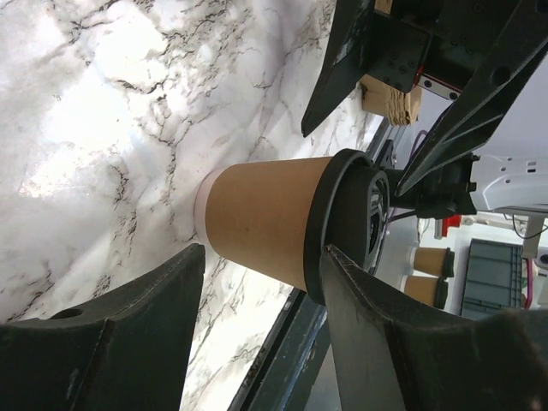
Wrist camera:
Operator: What's the straight distance from the surface at column 441, row 89 over to the surface at column 106, row 118, in centimetres?
Robot: roughly 21.8 cm
Operator: So how far away from us is the surface at column 443, row 201 in this picture, in centimetres?
Robot: About 46.2 cm from the camera.
Operator: Let me check the distance from the surface at column 377, row 373 to the surface at column 139, row 222. Measure in centimetres.
Robot: About 14.9 cm apart.
Operator: So how far away from us is the surface at column 503, row 72 in this picture, in centimetres?
Robot: It's 17.0 cm away.
Operator: Which has the larger distance to the camera, the surface at column 441, row 89 or the surface at column 106, row 118?
Robot: The surface at column 441, row 89 lies farther out.
